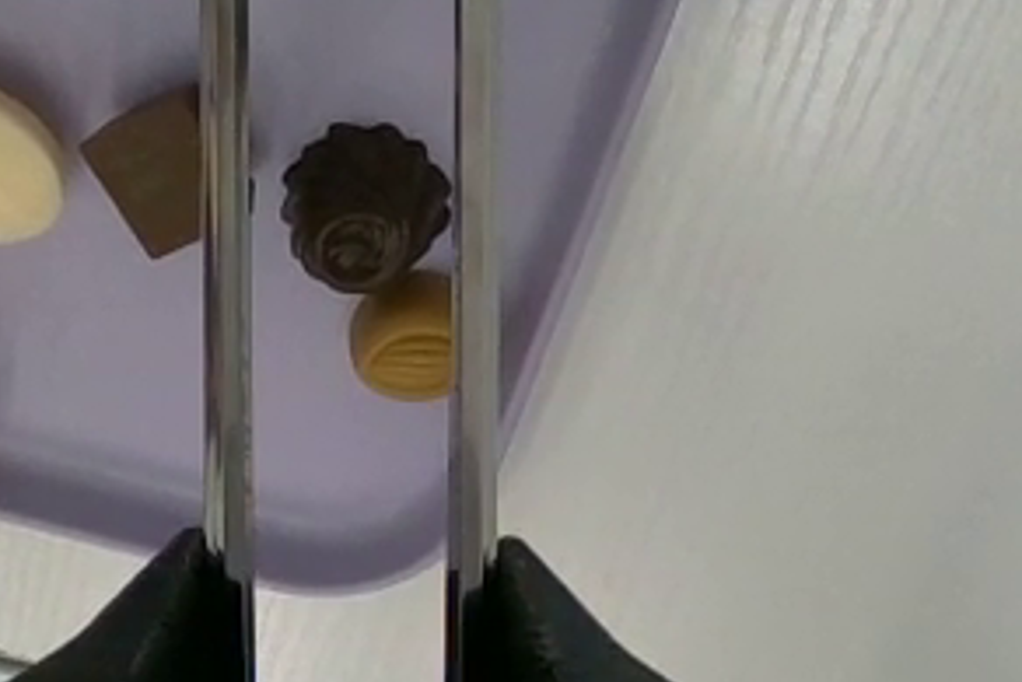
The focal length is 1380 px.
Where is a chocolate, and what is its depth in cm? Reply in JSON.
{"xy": [365, 194], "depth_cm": 23.0}
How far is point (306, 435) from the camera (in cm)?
27.1
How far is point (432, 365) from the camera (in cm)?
24.4
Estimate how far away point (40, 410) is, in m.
0.272
